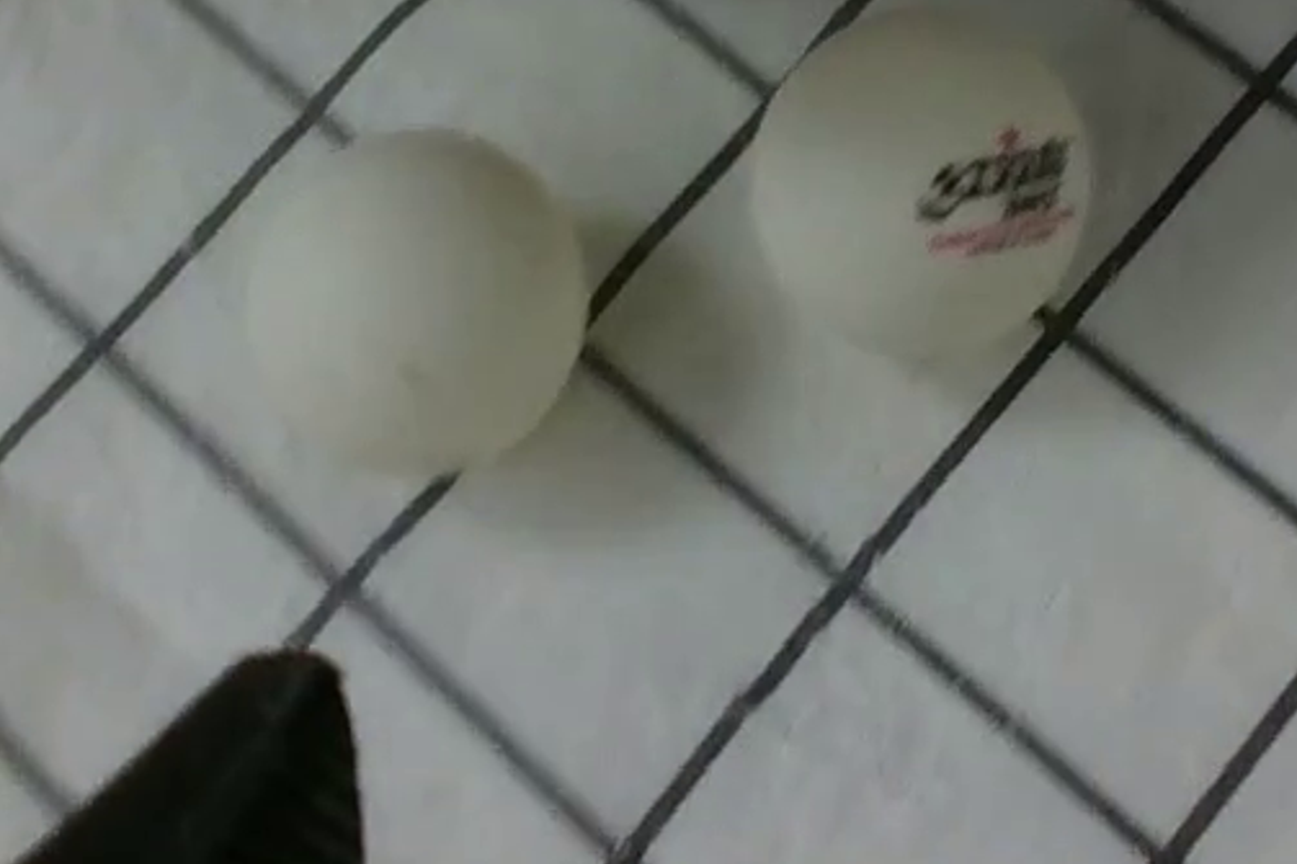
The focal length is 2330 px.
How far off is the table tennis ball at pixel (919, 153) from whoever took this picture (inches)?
Depth: 10.1 in.
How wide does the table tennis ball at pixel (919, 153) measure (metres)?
About 0.038 m.
